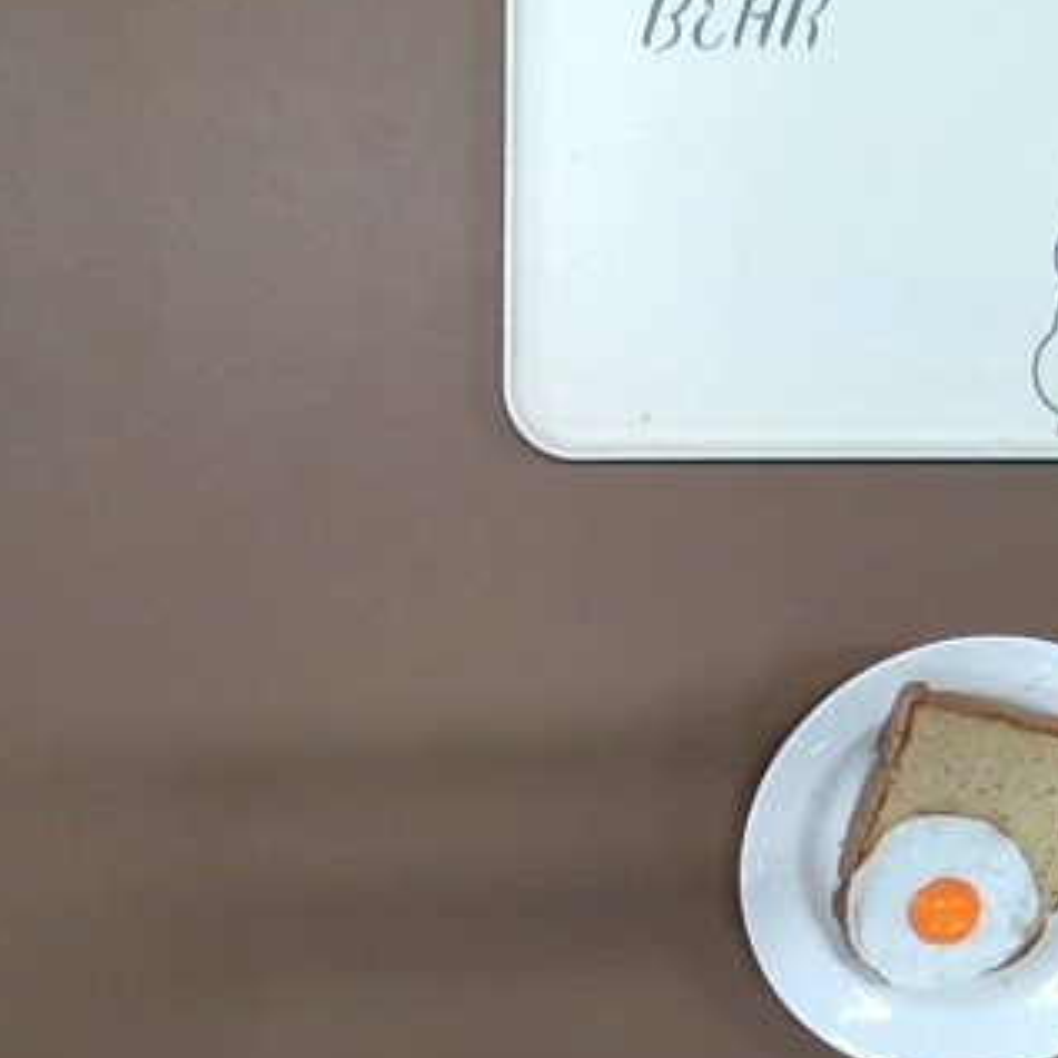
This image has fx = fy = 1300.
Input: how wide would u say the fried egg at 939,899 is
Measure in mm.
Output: 90
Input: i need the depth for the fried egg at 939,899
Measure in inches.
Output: 24.1
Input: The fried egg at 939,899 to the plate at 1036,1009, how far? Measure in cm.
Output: 8.5
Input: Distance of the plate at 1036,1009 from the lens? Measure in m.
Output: 0.634
